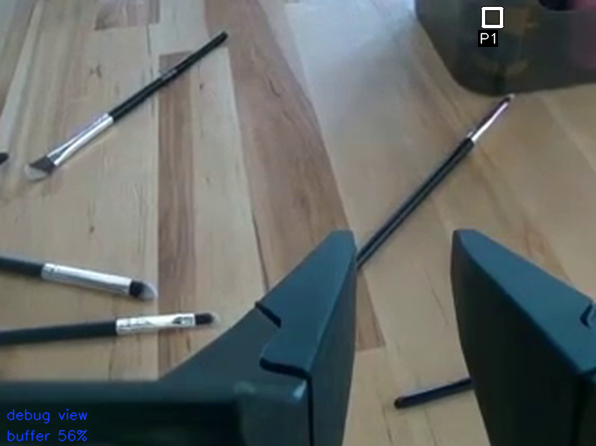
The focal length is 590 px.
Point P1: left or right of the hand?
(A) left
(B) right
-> B
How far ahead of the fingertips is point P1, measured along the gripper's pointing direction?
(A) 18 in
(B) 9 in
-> B
